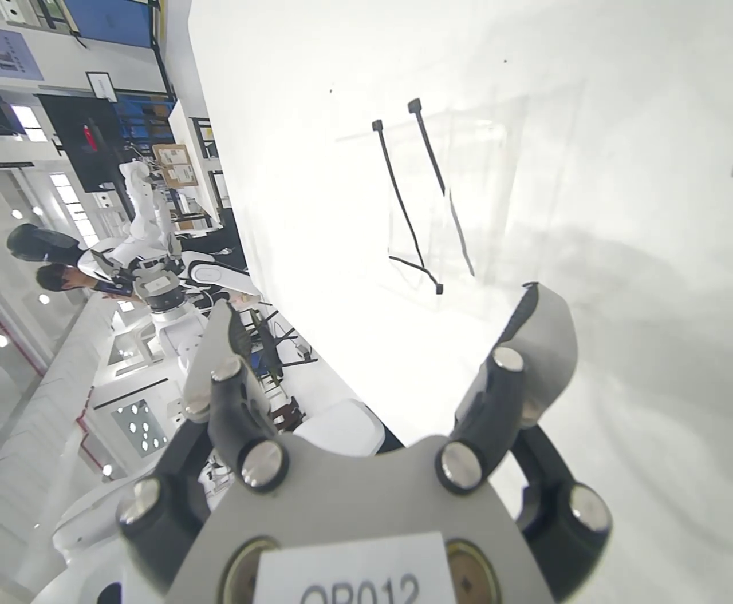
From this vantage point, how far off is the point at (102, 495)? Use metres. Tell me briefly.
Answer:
Along the camera's viewing axis, the point at (102, 495) is 0.492m out.
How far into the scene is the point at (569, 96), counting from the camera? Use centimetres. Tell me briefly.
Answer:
Relative to the camera, the point at (569, 96) sits at a depth of 10.3cm.
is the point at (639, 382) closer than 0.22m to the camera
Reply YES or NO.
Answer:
YES
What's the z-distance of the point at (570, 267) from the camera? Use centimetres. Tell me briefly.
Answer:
Relative to the camera, the point at (570, 267) sits at a depth of 12.0cm.
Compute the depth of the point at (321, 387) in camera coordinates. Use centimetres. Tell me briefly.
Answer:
The estimated depth of the point at (321, 387) from the camera is 296.2cm.
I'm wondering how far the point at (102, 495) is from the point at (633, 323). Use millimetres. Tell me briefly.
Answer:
Measured point to point, the point at (633, 323) and the point at (102, 495) are 845mm apart.
